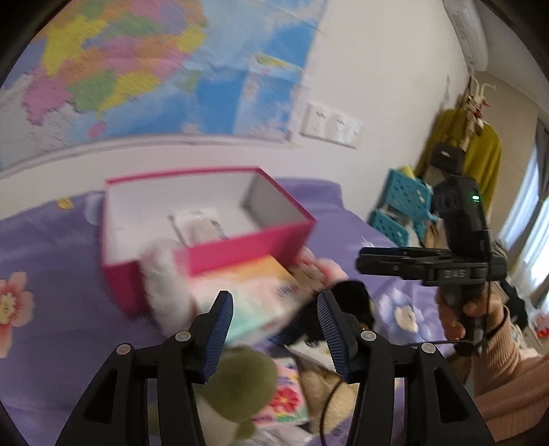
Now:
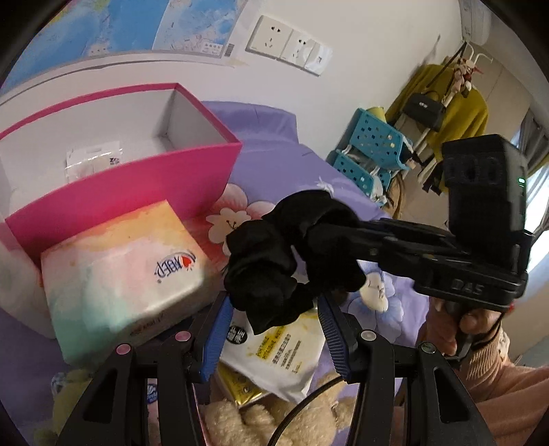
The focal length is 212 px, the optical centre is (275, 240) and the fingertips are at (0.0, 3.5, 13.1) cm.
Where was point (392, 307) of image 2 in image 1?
[421, 330]
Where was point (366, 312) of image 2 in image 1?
[401, 332]
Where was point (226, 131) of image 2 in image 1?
[304, 210]
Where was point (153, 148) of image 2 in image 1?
[243, 218]
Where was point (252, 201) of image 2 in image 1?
[317, 257]
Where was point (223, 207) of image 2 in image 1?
[299, 261]
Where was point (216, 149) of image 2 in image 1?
[299, 226]
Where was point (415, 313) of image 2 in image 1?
[440, 334]
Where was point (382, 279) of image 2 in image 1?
[413, 310]
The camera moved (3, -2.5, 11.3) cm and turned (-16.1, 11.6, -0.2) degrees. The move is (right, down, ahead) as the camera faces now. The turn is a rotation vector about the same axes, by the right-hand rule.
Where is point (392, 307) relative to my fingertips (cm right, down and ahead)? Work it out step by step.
Same point in image 1: (421, 330)
Lens distortion: too large to triangulate
Depth by eye ≈ 25.4 cm
Right of the camera ≈ 16.5 cm
Down from the camera ≈ 9.4 cm
Offset = (right, down, depth) - fingertips = (16.5, 9.4, 25.4) - (0.0, 3.5, 13.1) = (16.5, 5.9, 12.3) cm
Between the fingers? no
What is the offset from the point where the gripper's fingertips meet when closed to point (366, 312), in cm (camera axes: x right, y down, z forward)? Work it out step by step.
Same point in image 1: (401, 332)
Lens distortion: too large to triangulate
Depth by eye ≈ 23.0 cm
Right of the camera ≈ 11.1 cm
Down from the camera ≈ 8.7 cm
Offset = (right, down, depth) - fingertips = (11.1, 8.7, 23.0) - (0.0, 3.5, 13.1) = (11.1, 5.2, 9.9) cm
Between the fingers? no
